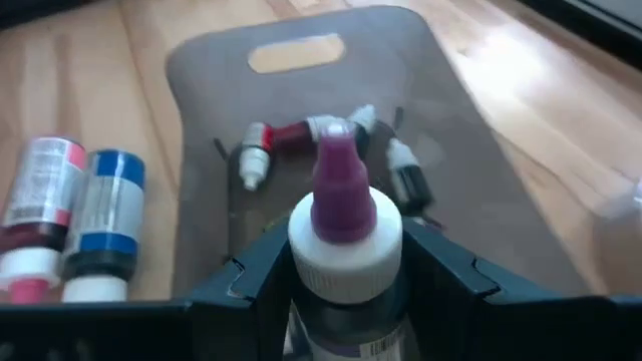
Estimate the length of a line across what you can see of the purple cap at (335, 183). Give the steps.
True span: about 1.3 cm
Edges: (313, 183), (368, 183)
Apparent span = 368 - 313 = 55 px
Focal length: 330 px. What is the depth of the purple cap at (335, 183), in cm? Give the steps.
Distance = focal length * true span / apparent span = 330 * 1.3 / 55 = 7.8 cm
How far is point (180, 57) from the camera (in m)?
0.300
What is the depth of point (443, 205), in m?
0.199
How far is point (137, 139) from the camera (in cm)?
24.8
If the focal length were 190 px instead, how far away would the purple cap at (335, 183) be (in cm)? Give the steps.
Distance = focal length * true span / apparent span = 190 * 1.3 / 55 = 4.5 cm
